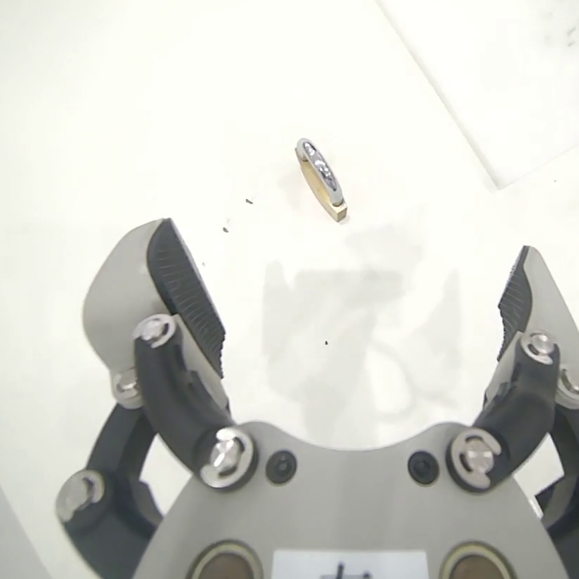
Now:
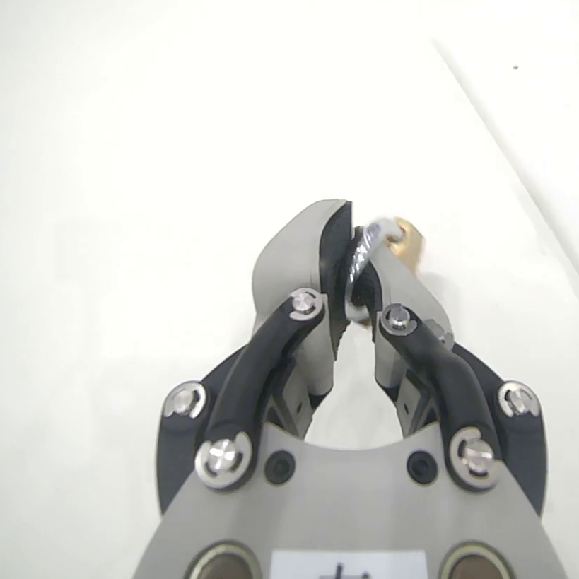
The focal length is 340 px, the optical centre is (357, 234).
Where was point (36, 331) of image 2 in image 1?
[31, 196]
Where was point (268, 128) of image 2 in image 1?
[226, 26]
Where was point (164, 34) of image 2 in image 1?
out of view
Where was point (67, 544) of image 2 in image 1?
[65, 372]
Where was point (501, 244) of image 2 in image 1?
[404, 106]
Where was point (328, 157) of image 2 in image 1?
[274, 47]
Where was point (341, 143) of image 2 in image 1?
[283, 37]
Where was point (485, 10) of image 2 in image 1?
out of view
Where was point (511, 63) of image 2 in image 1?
out of view
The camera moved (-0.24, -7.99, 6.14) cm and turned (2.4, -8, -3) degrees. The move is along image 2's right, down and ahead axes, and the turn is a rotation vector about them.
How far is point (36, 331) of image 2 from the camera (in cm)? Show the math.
In image 1: (31, 196)
Lens distortion: too large to triangulate
Depth ≈ 17.8 cm
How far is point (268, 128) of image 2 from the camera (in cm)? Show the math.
In image 1: (226, 26)
Lens distortion: too large to triangulate
Depth ≈ 18.3 cm
